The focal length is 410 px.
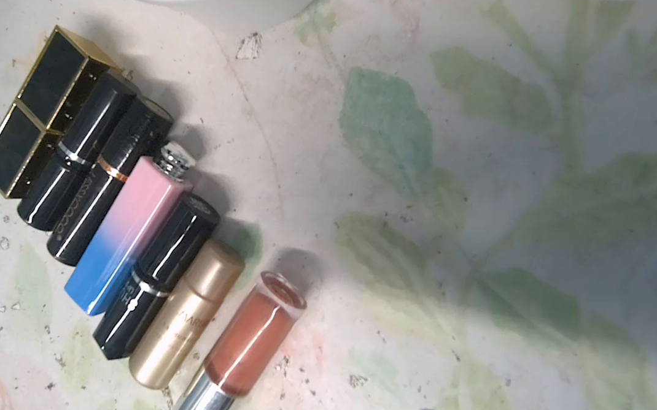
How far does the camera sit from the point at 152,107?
0.549 ft

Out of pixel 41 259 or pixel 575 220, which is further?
pixel 41 259

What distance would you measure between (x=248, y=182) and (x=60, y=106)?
0.087 meters

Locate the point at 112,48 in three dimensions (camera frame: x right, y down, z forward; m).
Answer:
(-0.103, -0.069, 0.181)

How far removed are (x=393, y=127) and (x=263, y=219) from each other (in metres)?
0.063

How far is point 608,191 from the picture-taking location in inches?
6.31

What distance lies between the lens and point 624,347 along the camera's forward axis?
161mm

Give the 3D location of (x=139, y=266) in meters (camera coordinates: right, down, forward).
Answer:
(-0.080, 0.025, 0.165)

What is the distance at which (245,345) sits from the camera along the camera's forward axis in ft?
0.522

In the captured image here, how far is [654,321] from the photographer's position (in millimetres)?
160

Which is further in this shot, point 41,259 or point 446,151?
point 41,259

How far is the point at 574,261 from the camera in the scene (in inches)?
6.39

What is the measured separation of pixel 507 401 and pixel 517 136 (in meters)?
0.090

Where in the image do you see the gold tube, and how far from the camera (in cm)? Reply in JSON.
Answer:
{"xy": [187, 322], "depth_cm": 16.4}

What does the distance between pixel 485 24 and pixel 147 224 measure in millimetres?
149

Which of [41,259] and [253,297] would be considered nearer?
[253,297]

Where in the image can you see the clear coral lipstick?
(251,341)

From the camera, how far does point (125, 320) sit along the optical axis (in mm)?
165

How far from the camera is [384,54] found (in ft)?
0.549
